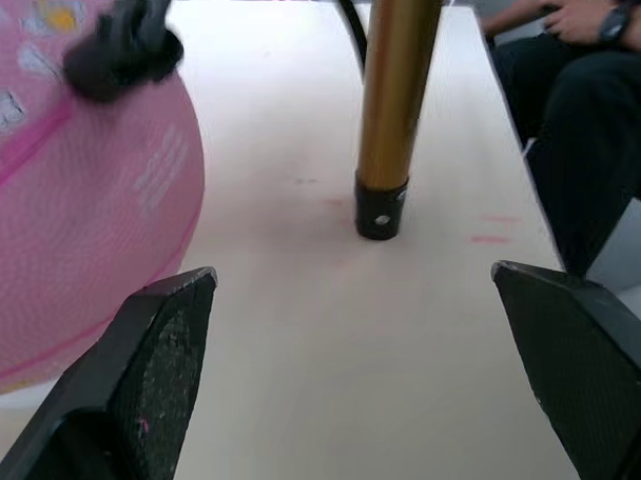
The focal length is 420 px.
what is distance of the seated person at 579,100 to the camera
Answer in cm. 64.8 centimeters
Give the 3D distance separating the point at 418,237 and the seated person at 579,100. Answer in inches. 22.2 inches
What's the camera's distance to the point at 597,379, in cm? 6.7 centimeters
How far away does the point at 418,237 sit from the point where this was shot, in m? 0.260 meters
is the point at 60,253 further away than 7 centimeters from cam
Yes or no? yes
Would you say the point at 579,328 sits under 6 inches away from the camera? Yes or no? yes
